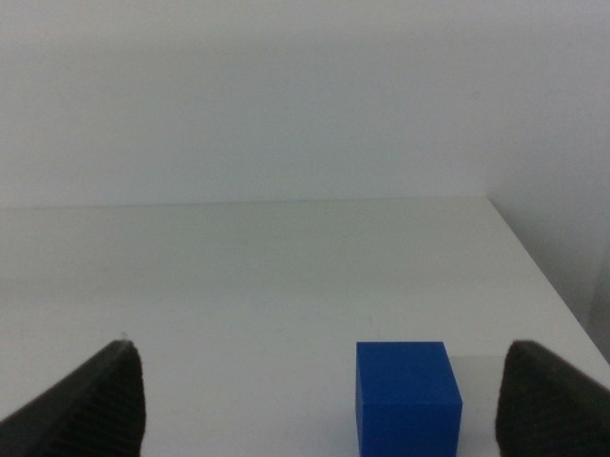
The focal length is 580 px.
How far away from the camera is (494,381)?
38.6 centimetres

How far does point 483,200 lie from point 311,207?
0.19 metres

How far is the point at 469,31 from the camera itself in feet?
1.89

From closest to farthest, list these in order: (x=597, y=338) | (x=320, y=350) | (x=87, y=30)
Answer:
1. (x=320, y=350)
2. (x=87, y=30)
3. (x=597, y=338)

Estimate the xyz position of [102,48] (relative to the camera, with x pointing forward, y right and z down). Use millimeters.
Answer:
(569, -198, -176)

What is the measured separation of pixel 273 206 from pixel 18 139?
0.912 ft

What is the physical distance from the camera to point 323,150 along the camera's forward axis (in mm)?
623

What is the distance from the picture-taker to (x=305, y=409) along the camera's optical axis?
1.191 feet

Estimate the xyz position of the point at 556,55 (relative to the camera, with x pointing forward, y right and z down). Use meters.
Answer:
(0.588, 0.246, -0.170)

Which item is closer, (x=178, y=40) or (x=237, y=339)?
(x=237, y=339)

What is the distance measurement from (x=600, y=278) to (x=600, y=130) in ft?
0.59

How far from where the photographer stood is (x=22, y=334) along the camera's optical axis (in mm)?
436

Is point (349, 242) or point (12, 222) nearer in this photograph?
point (349, 242)

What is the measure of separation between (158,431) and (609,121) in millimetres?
537

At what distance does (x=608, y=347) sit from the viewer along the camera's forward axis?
684mm

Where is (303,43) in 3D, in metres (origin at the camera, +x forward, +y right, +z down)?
(0.573, -0.001, -0.181)

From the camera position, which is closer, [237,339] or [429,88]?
[237,339]

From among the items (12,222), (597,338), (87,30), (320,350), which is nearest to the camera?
(320,350)

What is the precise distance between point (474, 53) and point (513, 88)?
5.6cm

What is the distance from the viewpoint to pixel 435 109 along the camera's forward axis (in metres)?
0.61

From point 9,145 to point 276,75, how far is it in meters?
0.29

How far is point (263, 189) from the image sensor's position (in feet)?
2.10

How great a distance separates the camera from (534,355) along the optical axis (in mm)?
108
